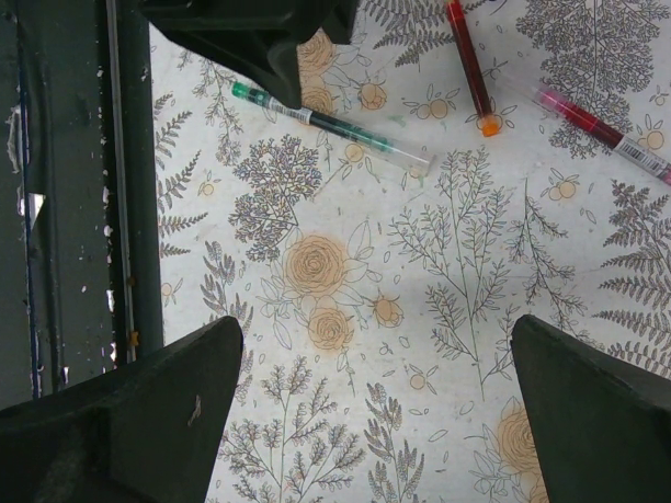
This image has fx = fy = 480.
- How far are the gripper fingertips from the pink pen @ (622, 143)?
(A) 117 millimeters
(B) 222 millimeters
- B
